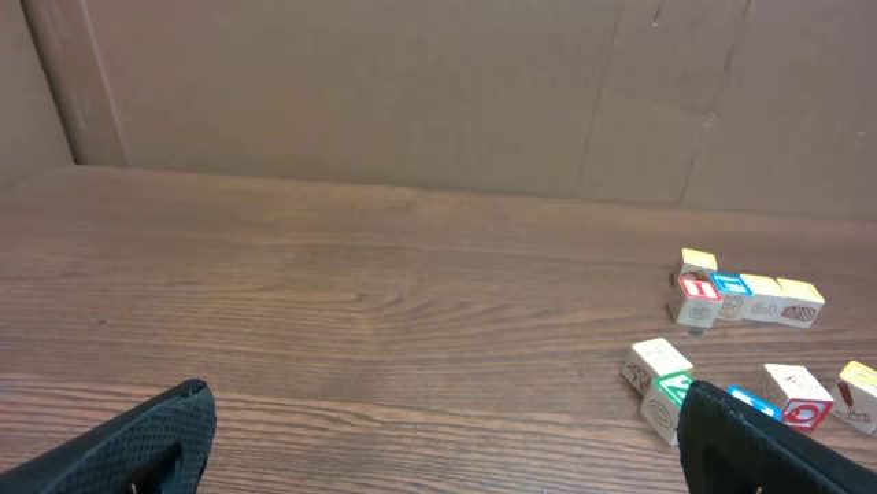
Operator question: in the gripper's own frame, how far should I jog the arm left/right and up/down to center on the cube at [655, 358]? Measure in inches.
Right by 6.0 inches / down by 5.3 inches
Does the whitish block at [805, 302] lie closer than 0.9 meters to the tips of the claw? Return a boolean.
True
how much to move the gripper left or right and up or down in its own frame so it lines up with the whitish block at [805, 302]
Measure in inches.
Right by 12.5 inches / down by 5.5 inches
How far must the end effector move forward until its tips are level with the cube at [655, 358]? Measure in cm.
17.4 centimeters
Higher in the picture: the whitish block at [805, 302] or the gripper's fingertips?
The whitish block at [805, 302]
